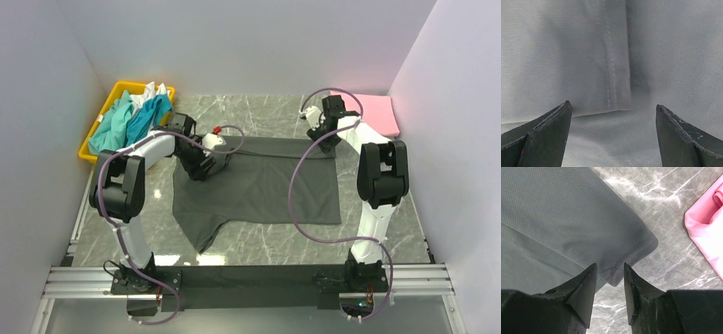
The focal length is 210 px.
> Which one is closer up, the stitched sleeve hem @ (609, 51) or the spot at pixel (645, 152)?
stitched sleeve hem @ (609, 51)
> Give me the direct distance from the stitched sleeve hem @ (609, 51) to the spot at pixel (501, 140). Measure in cm. Round it. Digits only.
10
> Checking: how far is the spot at pixel (512, 92) from my camera right now (cm)? Round it. Digits only.
16
> Quick sanity check: the spot at pixel (501, 140) more than 10cm out from the camera? True or false?
false
> How do the spot at pixel (660, 166) and the spot at pixel (667, 76) compare, which is closer to the camera?
spot at pixel (667, 76)
> Estimate the distance from the camera to the spot at pixel (714, 99). Measure in cm. Round it. Digits only.
17
> How far from the spot at pixel (660, 166) is the spot at pixel (512, 92) (cm)? Round it. Digits only.
15
> From where this photo was taken, how far away is the spot at pixel (504, 127) (cm)? Round it. Digits only.
18
